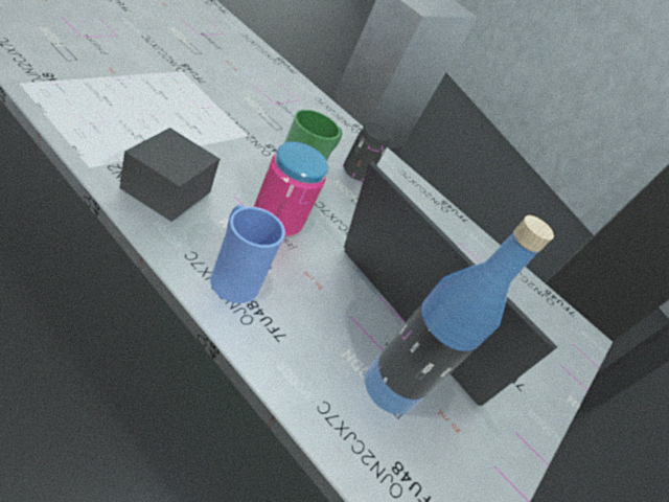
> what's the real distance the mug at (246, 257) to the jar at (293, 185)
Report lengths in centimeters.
15.3 cm
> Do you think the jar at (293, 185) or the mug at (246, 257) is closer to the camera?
the mug
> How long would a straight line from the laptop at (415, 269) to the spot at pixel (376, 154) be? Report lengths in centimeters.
32.7 cm
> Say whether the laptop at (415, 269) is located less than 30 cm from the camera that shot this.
no
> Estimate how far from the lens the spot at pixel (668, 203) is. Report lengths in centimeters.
188.3 cm
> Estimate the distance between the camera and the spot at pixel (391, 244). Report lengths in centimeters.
67.8 cm
